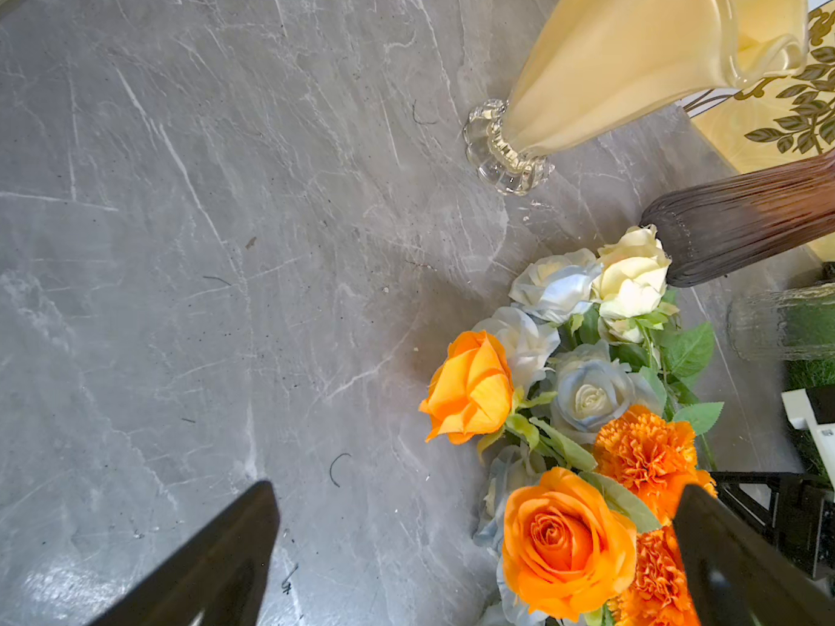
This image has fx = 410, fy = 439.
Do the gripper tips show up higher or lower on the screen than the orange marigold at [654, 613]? higher
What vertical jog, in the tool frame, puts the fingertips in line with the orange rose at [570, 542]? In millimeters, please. down 134mm
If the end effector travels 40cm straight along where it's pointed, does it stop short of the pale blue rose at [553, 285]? nope
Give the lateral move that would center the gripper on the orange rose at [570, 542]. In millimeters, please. right 55mm
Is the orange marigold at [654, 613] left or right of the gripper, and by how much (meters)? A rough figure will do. right 0.11m
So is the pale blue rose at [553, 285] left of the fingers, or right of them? right
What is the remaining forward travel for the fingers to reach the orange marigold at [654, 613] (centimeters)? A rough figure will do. 6cm
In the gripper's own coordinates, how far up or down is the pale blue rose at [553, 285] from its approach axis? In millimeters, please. down 68mm
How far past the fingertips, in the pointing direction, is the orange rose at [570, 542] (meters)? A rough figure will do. 0.07m
